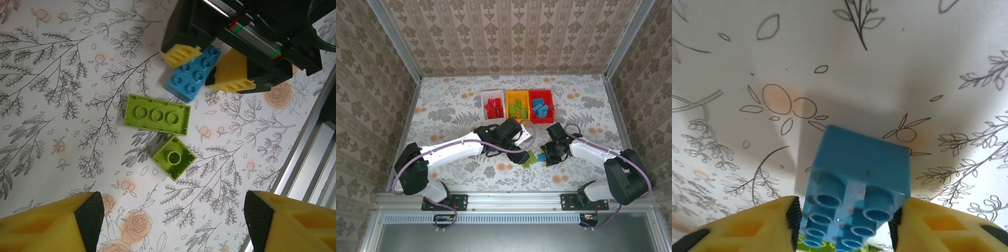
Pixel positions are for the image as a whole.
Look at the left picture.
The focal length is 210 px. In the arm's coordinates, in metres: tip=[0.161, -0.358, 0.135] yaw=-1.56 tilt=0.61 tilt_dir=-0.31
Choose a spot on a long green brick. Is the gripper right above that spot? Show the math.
Long green brick: pixel (158, 114)
Spot straight below the gripper: (147, 173)
Offset right in the image ≈ 0.010 m
Offset up in the image ≈ 0.060 m
Image right, in the arm's axes = (cos(yaw), sin(yaw)) = (cos(-1.56), sin(-1.56)) = (0.011, -1.000)
Image up, in the arm's axes = (-sin(yaw), cos(yaw)) = (1.000, 0.011)
Move = offset right · image right + offset up · image up = 0.010 · (0.011, -1.000) + 0.060 · (1.000, 0.011) = (0.060, -0.009) m
Target = tip + move = (0.161, -0.358) + (0.060, -0.009) = (0.221, -0.367) m
Length of the move = √(0.060² + (-0.009)²) = 0.061 m
Lined up (within 0.02 m)? 0.061 ≥ 0.02, so no
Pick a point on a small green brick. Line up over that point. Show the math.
Small green brick: pixel (173, 156)
Spot straight below the gripper: (147, 173)
Offset right in the image ≈ 0.023 m
Offset up in the image ≈ 0.018 m
Image right, in the arm's axes = (cos(yaw), sin(yaw)) = (cos(-1.56), sin(-1.56)) = (0.011, -1.000)
Image up, in the arm's axes = (-sin(yaw), cos(yaw)) = (1.000, 0.011)
Move = offset right · image right + offset up · image up = 0.023 · (0.011, -1.000) + 0.018 · (1.000, 0.011) = (0.018, -0.023) m
Target = tip + move = (0.161, -0.358) + (0.018, -0.023) = (0.179, -0.381) m
Length of the move = √(0.018² + (-0.023)²) = 0.029 m
Lined up already (within 0.02 m)? 0.029 ≥ 0.02, so no
